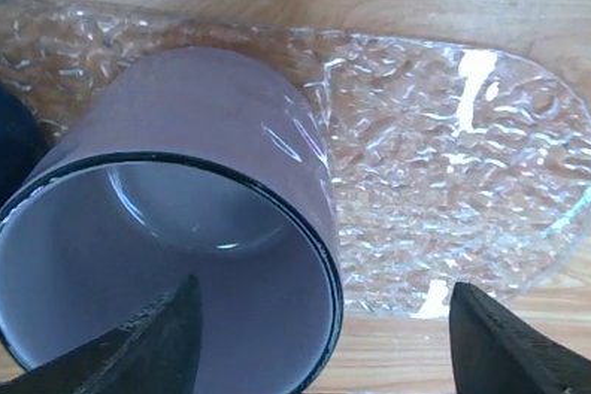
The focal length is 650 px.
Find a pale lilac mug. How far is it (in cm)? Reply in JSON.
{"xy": [176, 191], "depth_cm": 23.7}
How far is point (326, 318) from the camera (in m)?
0.169
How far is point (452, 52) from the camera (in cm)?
21.8
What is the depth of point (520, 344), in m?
0.105
